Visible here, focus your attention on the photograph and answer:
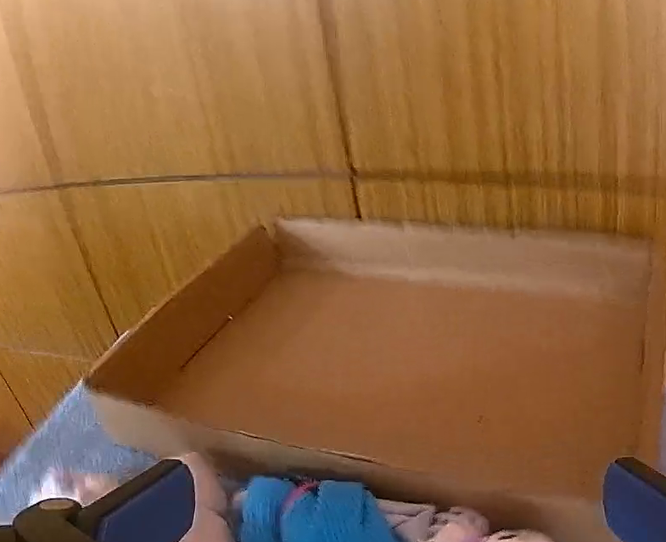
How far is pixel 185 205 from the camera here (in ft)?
2.194

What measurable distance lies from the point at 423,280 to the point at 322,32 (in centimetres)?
23.4

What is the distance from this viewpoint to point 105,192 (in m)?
0.716

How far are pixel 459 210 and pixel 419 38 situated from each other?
14.9cm

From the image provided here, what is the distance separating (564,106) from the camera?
1.446 ft

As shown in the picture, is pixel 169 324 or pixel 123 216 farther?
pixel 123 216

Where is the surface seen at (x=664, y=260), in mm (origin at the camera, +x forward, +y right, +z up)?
(448, 257, 11)

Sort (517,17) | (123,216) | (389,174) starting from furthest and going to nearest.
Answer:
(123,216) → (389,174) → (517,17)

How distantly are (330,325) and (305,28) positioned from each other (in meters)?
0.253

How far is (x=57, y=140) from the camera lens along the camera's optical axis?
0.707 m

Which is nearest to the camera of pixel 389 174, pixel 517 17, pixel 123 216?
pixel 517 17

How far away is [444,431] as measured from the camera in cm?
43.1

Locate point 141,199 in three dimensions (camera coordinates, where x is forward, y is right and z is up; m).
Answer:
(0.693, -0.217, 0.082)

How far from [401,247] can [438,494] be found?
0.925 feet

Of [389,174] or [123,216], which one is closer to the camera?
[389,174]

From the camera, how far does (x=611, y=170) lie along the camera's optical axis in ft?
1.475

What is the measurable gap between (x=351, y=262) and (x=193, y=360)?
0.171 m

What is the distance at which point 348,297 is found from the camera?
56.9cm

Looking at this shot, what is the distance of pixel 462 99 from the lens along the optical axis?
0.475 meters

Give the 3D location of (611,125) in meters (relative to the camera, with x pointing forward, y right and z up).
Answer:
(0.432, 0.204, 0.111)

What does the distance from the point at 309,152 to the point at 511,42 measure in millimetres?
207

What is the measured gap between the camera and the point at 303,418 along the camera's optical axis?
1.524 feet

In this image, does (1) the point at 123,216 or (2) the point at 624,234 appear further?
(1) the point at 123,216
